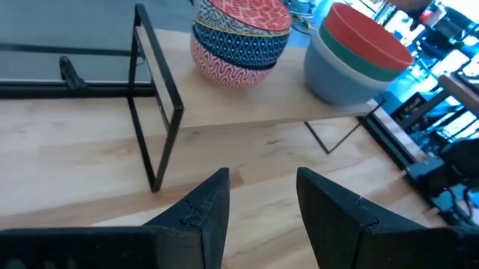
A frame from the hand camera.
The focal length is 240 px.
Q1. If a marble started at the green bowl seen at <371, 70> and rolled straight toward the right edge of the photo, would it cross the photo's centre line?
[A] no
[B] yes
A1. [A]

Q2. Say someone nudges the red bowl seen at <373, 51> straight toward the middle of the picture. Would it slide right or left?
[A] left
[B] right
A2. [A]

